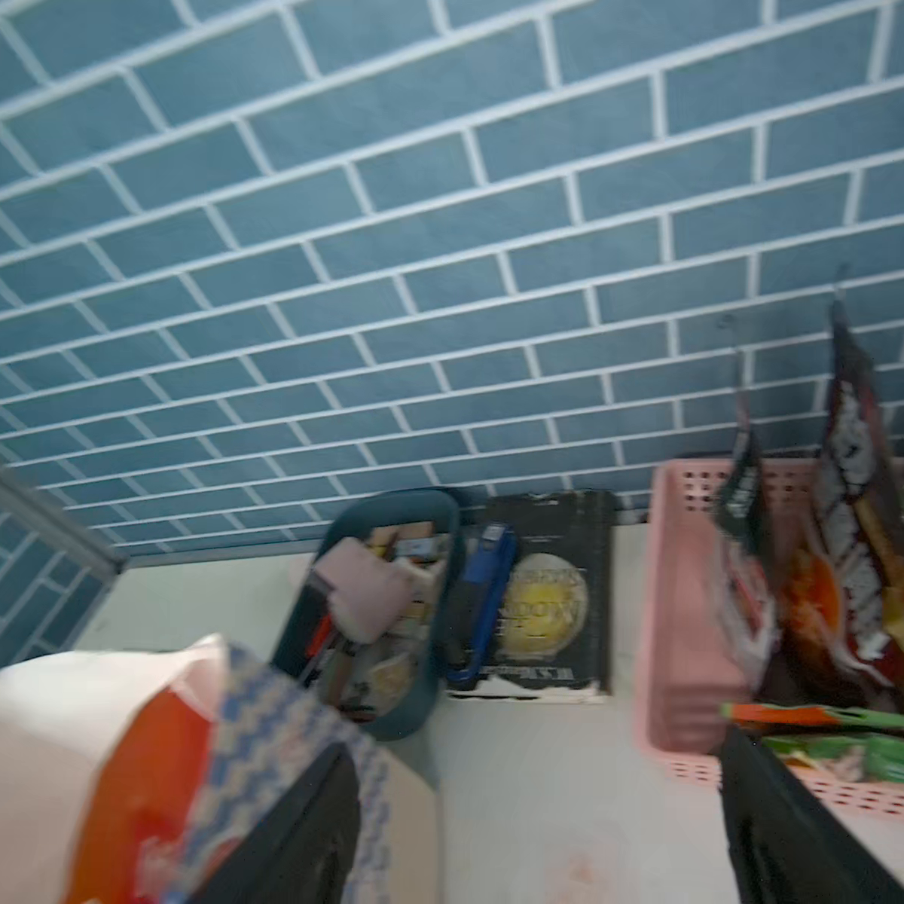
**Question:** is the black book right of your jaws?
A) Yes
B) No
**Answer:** A

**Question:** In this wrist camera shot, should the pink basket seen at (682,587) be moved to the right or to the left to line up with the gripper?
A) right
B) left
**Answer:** B

